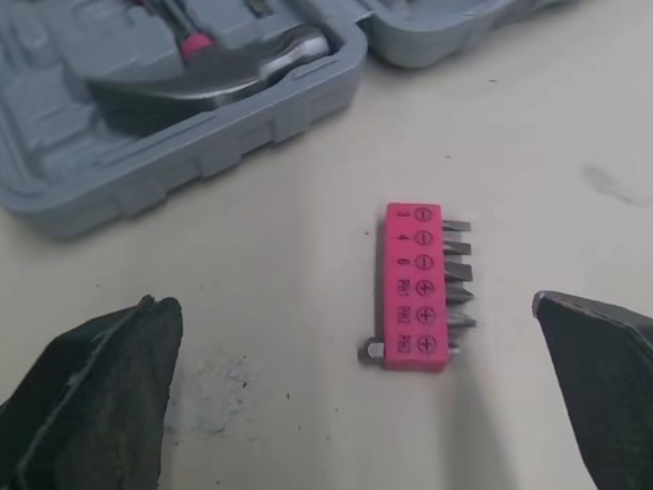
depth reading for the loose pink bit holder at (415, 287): 134 millimetres
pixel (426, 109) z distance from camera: 177 millimetres
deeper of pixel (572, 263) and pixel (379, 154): pixel (379, 154)
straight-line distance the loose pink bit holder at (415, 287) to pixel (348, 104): 76 millimetres
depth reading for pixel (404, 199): 158 millimetres
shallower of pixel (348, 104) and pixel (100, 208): pixel (100, 208)
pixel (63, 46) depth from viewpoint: 172 millimetres
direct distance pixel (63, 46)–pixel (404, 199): 124 millimetres
